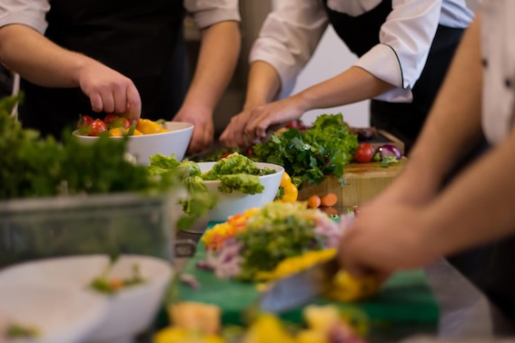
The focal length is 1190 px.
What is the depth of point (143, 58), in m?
3.006
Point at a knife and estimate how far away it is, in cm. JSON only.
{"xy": [299, 287], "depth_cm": 160.5}
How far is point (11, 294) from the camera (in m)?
1.472
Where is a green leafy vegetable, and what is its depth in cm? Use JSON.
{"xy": [311, 150], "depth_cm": 249.0}
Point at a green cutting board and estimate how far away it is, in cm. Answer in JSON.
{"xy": [381, 310], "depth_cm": 159.6}
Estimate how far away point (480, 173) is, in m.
1.423
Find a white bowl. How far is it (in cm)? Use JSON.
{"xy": [121, 303], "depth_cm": 147.4}
